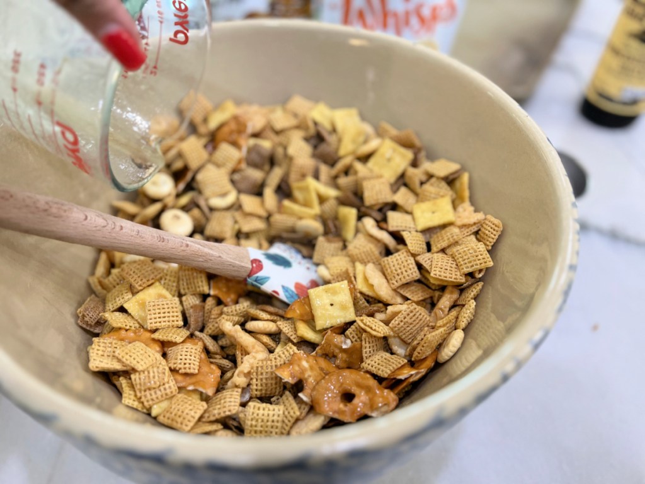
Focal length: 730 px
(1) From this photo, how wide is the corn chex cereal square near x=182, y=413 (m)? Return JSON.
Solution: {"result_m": 0.022}
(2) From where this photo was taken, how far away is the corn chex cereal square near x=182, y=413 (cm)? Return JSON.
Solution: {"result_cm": 31.9}
